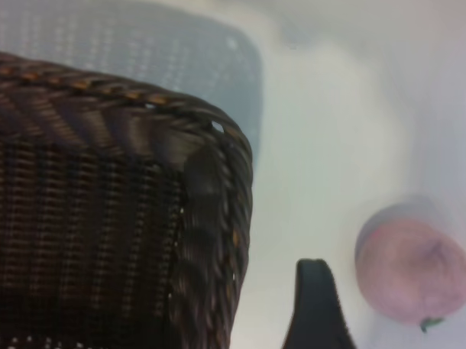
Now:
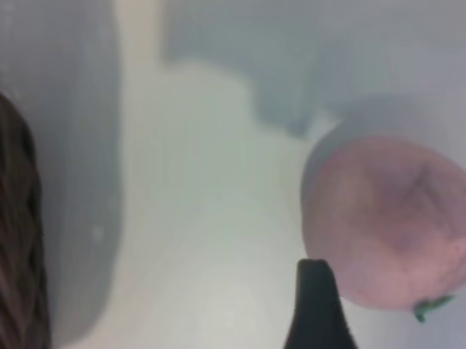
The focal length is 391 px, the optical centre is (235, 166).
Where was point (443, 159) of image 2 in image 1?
[450, 252]
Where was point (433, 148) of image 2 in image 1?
[445, 243]
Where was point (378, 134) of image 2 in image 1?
[411, 229]
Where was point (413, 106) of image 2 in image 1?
[435, 215]
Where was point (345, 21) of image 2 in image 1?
[399, 155]
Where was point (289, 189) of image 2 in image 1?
[349, 255]
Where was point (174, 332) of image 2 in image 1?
[257, 340]
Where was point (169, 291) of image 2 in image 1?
[259, 310]
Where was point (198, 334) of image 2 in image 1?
[273, 344]
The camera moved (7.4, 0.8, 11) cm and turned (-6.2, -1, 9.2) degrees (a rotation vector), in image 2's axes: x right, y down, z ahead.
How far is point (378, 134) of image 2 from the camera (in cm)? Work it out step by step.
Same point in image 1: (411, 229)
Lens distortion: small
Without the rotation = (411, 229) rotated by (6.2, 1, -9.2) degrees = (422, 157)
Disparity in x = 422 - 378 = 44 px
Pixels from centre = 422 - 235 = 187 px
Depth = (focal length * move right - pixels from centre * move ahead) / disparity = (391 * 7.4 - 187 * 11) / 44 = (2893.4 - 2057) / 44 = 836.4 / 44 = 19.0 cm
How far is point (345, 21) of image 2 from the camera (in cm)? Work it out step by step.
Same point in image 1: (399, 155)
Lens distortion: small
Without the rotation = (399, 155) rotated by (6.2, 1, -9.2) degrees = (402, 85)
Disparity in y = 85 - 21 = 64 px
Pixels from centre = 85 - 166 = -81 px
Depth = (focal length * move down - pixels from centre * move ahead) / disparity = (391 * 0.8 - (-81) * 11) / 64 = (312.8 - (-891)) / 64 = 1203.8 / 64 = 18.8 cm
